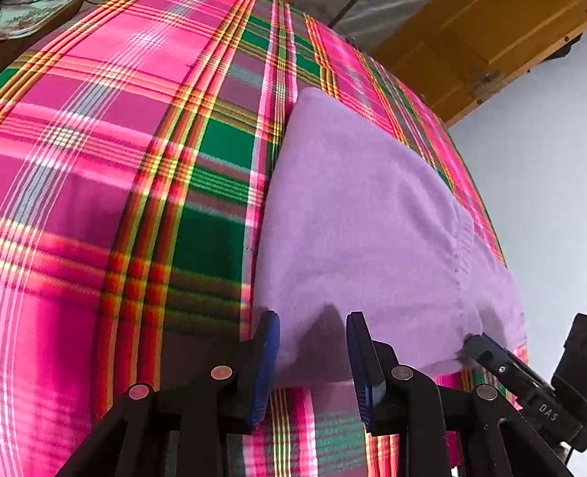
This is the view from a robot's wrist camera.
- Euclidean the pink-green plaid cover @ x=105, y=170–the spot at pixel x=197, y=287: 3.2 inches.
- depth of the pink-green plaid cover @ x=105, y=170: 4.9 inches.
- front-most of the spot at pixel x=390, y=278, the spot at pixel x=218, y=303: The spot at pixel x=218, y=303.
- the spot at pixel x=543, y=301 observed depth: 28.8 inches.
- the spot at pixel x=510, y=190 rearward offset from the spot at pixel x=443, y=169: 19.9 inches.
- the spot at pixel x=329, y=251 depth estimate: 6.2 inches.
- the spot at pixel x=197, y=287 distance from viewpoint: 5.0 inches.
